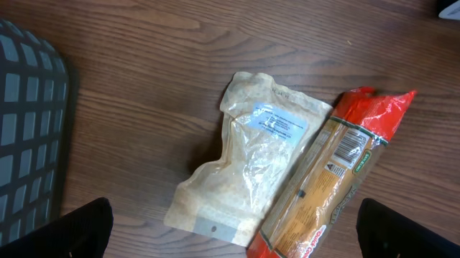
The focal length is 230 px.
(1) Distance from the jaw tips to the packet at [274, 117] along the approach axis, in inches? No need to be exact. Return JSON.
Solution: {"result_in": 8}
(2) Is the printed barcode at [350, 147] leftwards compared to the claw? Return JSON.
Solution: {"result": false}
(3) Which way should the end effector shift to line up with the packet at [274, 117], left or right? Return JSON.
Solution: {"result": "right"}
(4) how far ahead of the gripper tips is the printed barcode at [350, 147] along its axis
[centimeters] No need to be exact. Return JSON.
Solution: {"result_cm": 16}
